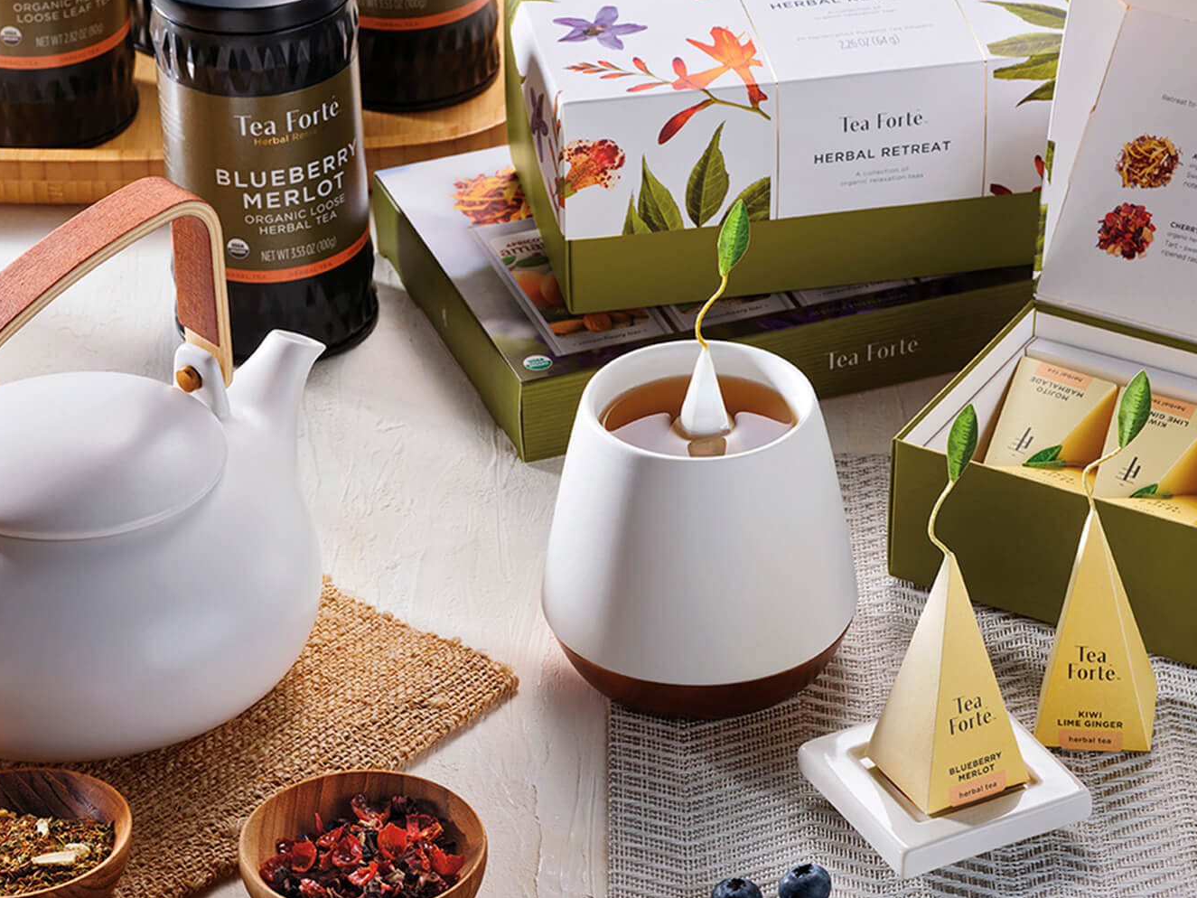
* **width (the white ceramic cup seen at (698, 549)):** 0.082 meters
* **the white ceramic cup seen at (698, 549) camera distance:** 0.782 meters
